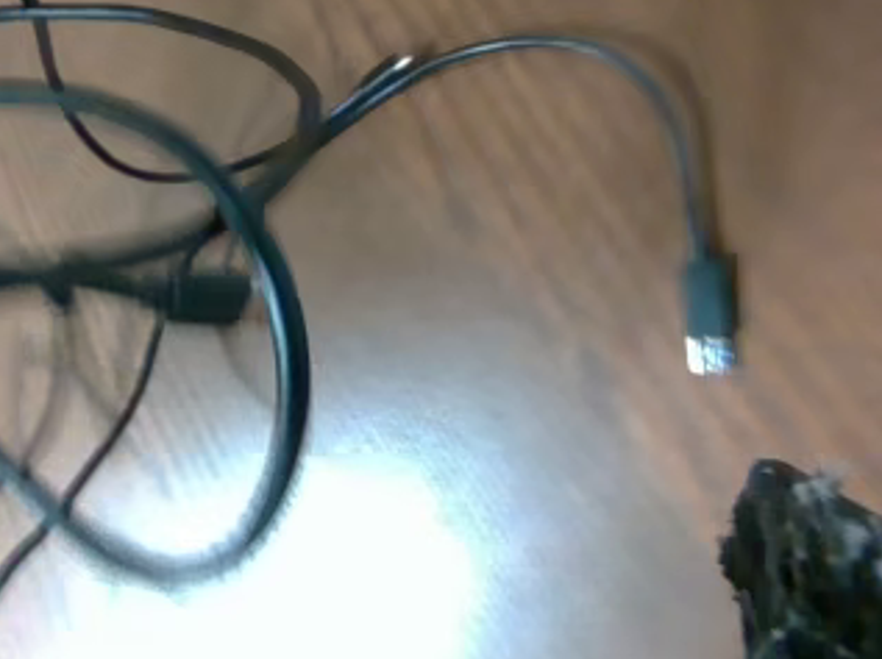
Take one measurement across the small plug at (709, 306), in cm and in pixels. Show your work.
Actual size ≈ 4.3 cm
Endpoints: (709, 251), (709, 373)
Size in pixels = 373 − 251 = 122 px
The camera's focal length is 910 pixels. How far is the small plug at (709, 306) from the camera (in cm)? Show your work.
Depth = focal length × actual size / size in pixels = 910 × 4.3 / 122 = 32.1 cm
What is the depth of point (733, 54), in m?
0.327
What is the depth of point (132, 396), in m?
0.425
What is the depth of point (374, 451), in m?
0.366
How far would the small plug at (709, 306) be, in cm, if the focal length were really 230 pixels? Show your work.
Depth = focal length × actual size / size in pixels = 230 × 4.3 / 122 = 8.1 cm
